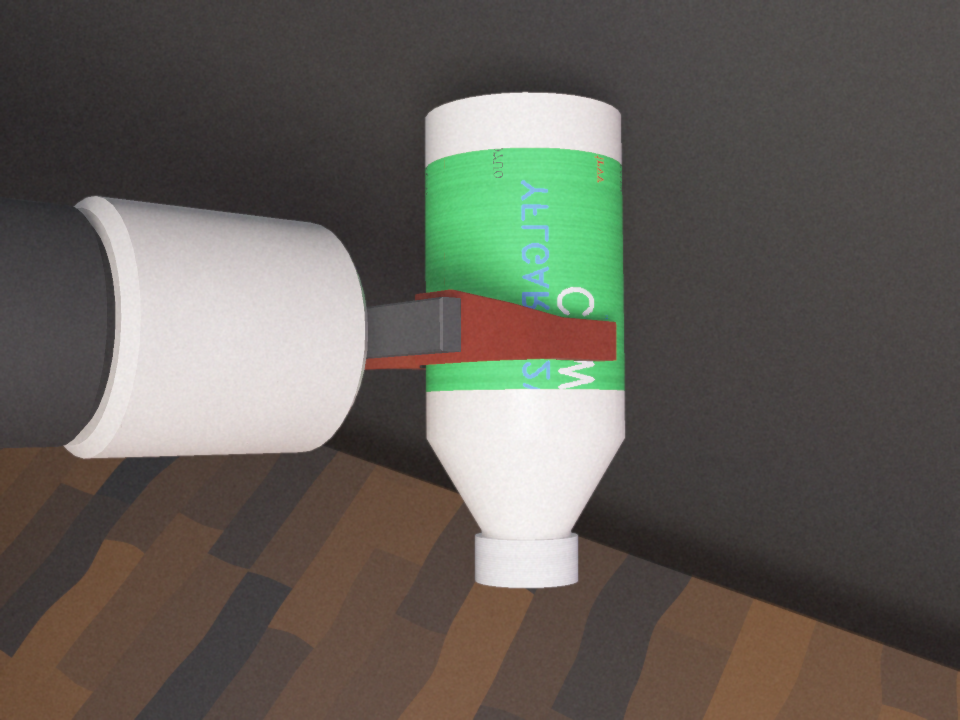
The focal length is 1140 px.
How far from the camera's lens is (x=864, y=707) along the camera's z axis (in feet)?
1.413

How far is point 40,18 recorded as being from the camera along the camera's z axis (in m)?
0.517

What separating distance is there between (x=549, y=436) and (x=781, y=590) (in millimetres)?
311

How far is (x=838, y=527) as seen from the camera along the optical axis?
0.498m

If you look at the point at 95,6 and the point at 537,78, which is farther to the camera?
the point at 95,6

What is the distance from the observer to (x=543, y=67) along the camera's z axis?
1.240 feet

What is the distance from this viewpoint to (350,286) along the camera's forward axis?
263mm

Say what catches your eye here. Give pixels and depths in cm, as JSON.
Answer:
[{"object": "bottle", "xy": [548, 253], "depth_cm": 30.7}]

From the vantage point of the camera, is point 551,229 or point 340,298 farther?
point 551,229

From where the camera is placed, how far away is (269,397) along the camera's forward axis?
0.251 meters

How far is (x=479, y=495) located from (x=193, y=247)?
11.6cm

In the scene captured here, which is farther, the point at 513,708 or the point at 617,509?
the point at 617,509

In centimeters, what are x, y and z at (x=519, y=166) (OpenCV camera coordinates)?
(1.1, -5.2, 30.8)

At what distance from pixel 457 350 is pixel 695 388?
0.245 meters

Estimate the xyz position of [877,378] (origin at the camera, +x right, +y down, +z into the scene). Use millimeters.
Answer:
(144, 7, 411)

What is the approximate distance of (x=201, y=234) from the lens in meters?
0.245

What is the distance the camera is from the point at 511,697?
1.543ft

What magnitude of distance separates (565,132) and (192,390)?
130 mm
